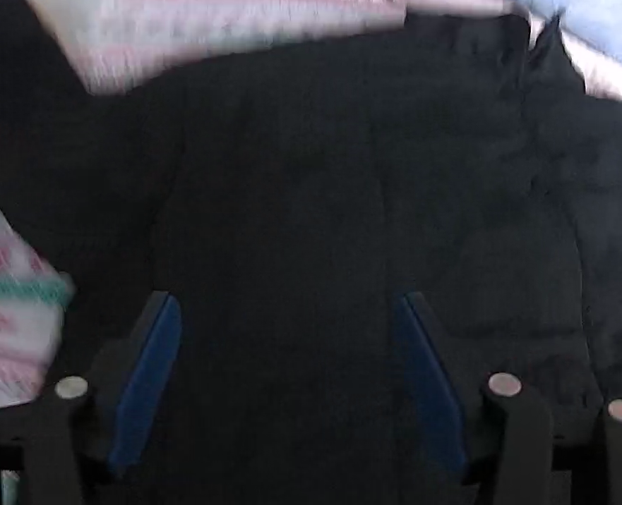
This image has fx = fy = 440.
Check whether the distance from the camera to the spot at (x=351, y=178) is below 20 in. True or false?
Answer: true
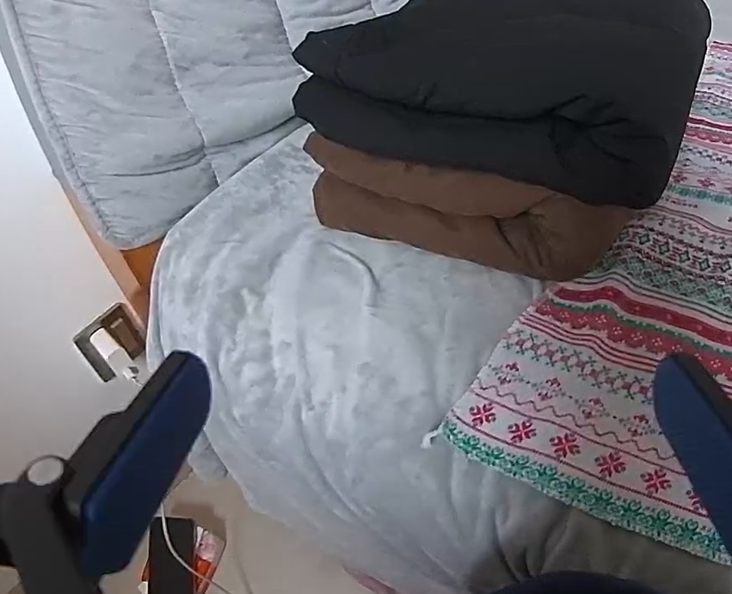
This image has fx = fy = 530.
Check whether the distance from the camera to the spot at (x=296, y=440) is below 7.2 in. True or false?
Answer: false
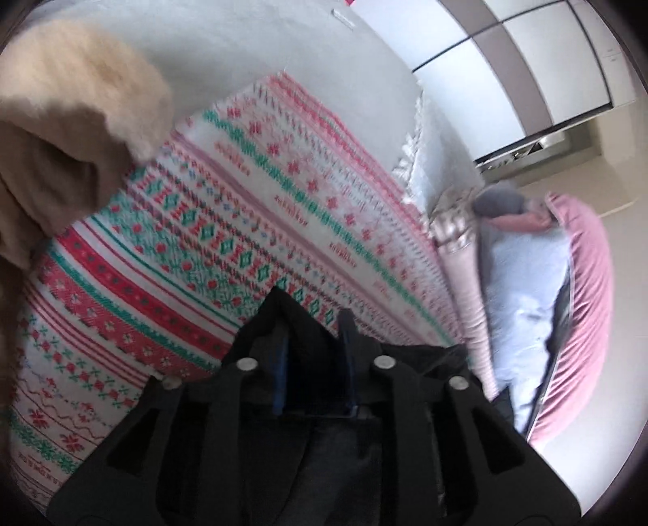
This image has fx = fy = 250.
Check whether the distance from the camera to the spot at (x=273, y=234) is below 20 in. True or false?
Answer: true
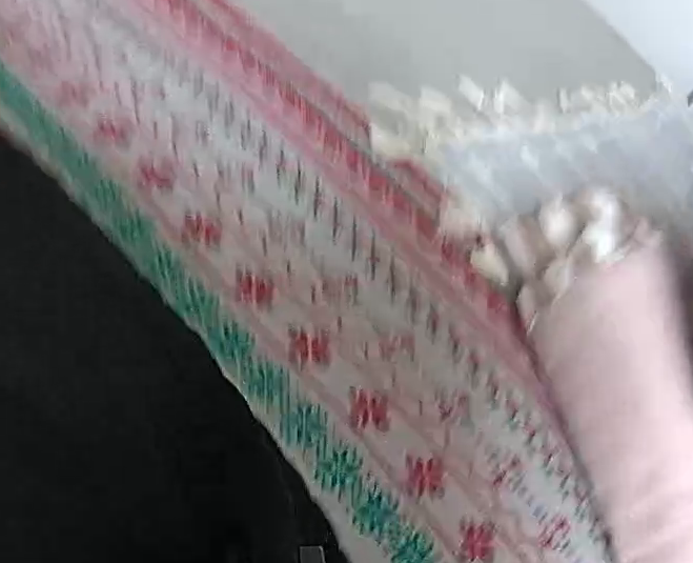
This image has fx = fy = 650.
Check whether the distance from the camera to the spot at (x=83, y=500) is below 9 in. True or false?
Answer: true
